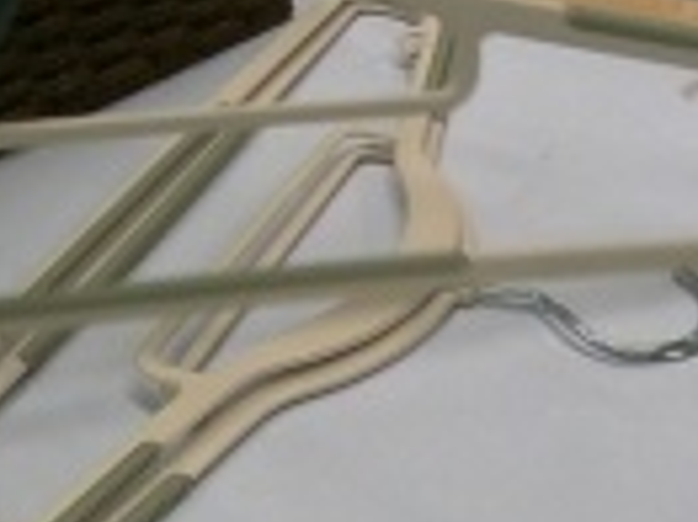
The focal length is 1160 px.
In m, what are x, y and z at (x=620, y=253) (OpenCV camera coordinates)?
(0.087, -0.002, 0.371)

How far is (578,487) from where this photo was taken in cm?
29.7

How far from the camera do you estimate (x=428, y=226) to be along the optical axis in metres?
0.40

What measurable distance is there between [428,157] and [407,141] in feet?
0.04

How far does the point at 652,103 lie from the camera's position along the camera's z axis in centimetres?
45.8

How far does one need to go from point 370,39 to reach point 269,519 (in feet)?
0.95

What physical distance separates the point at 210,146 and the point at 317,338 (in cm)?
13.4

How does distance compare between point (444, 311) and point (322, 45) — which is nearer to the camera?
point (444, 311)

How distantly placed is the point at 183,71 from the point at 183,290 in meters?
0.18

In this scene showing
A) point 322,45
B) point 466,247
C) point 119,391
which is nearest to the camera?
point 119,391

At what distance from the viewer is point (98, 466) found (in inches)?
12.41

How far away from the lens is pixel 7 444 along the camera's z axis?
13.16 inches

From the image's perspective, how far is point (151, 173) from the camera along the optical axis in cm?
44.0

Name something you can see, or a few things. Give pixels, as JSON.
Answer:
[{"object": "cream hanger", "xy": [322, 119]}]

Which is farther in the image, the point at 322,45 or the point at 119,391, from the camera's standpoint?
the point at 322,45

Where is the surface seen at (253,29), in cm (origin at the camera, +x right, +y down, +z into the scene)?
(-4.4, -10.7, 54.6)

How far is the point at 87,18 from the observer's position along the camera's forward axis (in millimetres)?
482

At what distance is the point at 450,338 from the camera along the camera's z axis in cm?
35.2
